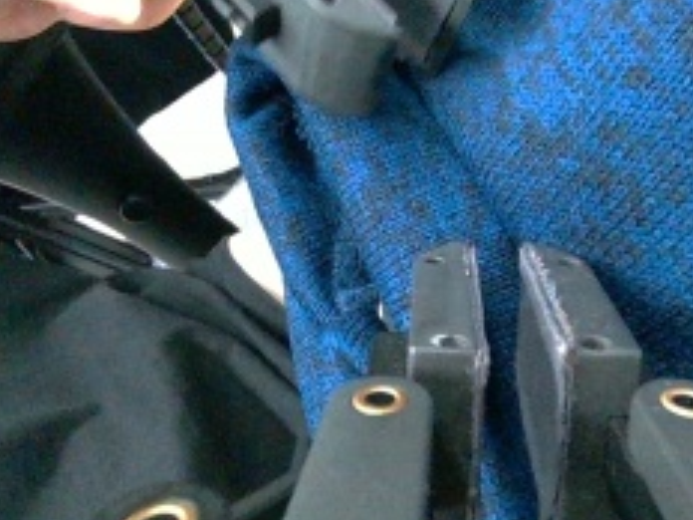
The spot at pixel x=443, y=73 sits 14 centimetres from the camera.
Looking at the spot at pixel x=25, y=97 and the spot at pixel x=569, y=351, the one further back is the spot at pixel x=25, y=97.
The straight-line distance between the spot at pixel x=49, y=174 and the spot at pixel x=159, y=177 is 7 centimetres.
